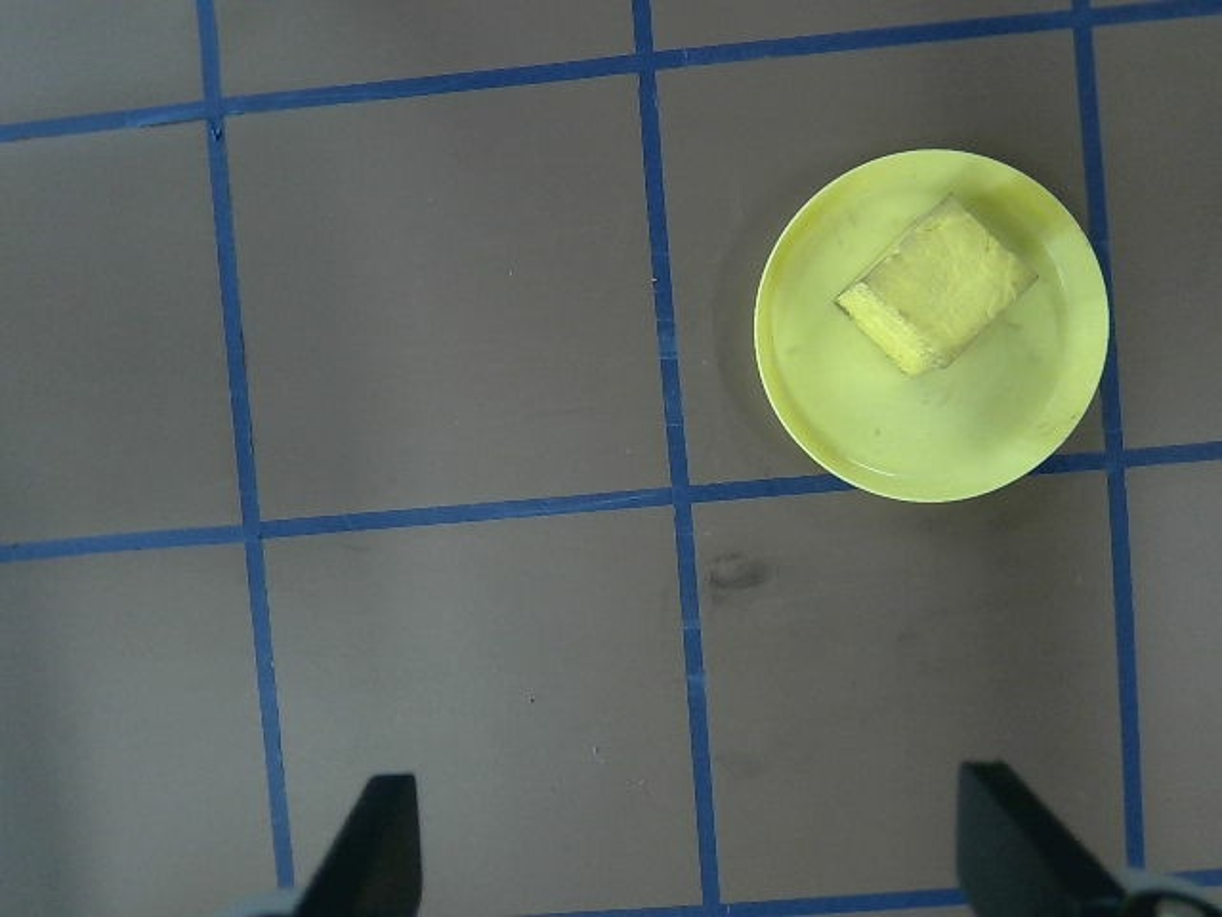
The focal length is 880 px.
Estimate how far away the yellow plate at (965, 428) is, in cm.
46.2
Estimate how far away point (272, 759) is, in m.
0.507
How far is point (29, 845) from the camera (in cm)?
51.5
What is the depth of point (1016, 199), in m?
0.467
